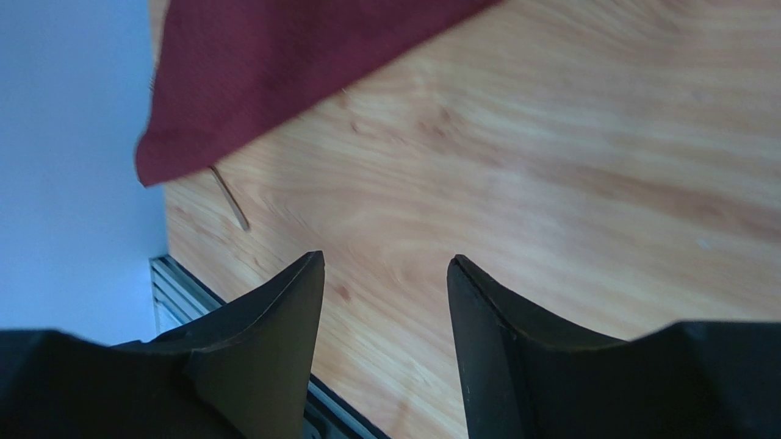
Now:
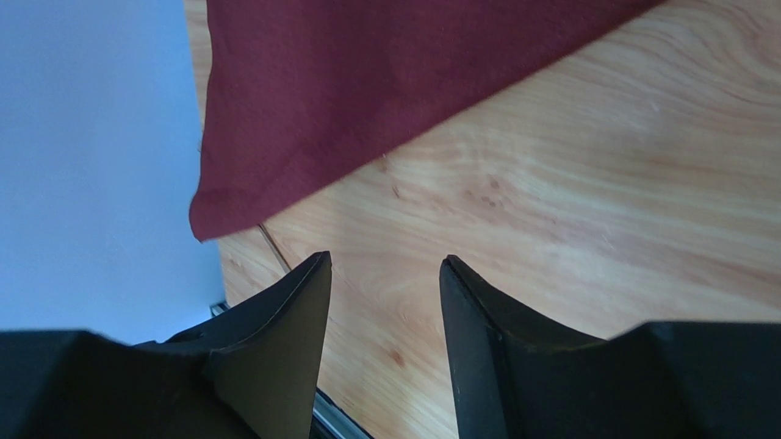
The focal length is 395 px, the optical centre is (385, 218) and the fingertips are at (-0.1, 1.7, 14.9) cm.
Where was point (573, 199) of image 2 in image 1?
[512, 127]
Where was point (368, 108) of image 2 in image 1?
[332, 42]
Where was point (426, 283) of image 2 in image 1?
[378, 216]
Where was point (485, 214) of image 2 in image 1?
[435, 144]
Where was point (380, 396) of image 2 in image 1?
[323, 332]
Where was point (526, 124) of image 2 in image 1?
[476, 58]
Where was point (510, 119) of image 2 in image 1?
[462, 53]
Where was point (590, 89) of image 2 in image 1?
[533, 26]
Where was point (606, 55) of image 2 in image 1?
out of view
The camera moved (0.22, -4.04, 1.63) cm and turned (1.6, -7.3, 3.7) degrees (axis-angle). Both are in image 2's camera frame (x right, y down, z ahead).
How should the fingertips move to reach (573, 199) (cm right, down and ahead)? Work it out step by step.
In image 1: (512, 127)
Lens distortion: small
Without the rotation = (512, 127) rotated by (-1.6, 7.3, -3.7) degrees = (563, 124)
Disparity in y = 124 - 199 = -75 px
Pixels from centre = 124 - 218 = -94 px
Depth = (focal length · move down - pixels from centre · move ahead) / disparity = (395 · (-4.04) - (-94) · 1.63) / (-75) = (-1595.8 - (-153.22)) / (-75) = -1442.58 / (-75) = 19.2 cm
Right of the camera = (x - centre x) · depth / focal length = (573 - 385) · 19.2 / 395 = 9.1 cm
Down from the camera = (y - centre y) · depth / focal length = (199 - 218) · 19.2 / 395 = -0.9 cm
Offset = (right, down, depth) - fingertips = (9.1, -0.9, 19.2) - (-0.1, 1.7, 14.9) = (9.2, -2.6, 4.3) cm
Would the fingertips close on that exact spot? no
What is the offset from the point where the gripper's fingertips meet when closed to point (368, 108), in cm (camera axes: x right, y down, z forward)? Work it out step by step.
In image 1: (332, 42)
Lens distortion: small
Without the rotation = (332, 42) rotated by (-1.6, 7.3, -3.7) degrees = (372, 59)
Disparity in y = 59 - 108 = -49 px
Pixels from centre = 59 - 218 = -159 px
Depth = (focal length · move down - pixels from centre · move ahead) / disparity = (395 · (-4.04) - (-159) · 1.63) / (-49) = (-1595.8 - (-259.17)) / (-49) = -1336.63 / (-49) = 27.3 cm
Right of the camera = (x - centre x) · depth / focal length = (368 - 385) · 27.3 / 395 = -1.2 cm
Down from the camera = (y - centre y) · depth / focal length = (108 - 218) · 27.3 / 395 = -7.6 cm
Offset = (right, down, depth) - fingertips = (-1.2, -7.6, 27.3) - (-0.1, 1.7, 14.9) = (-1.1, -9.3, 12.4) cm
Would the fingertips close on that exact spot? no
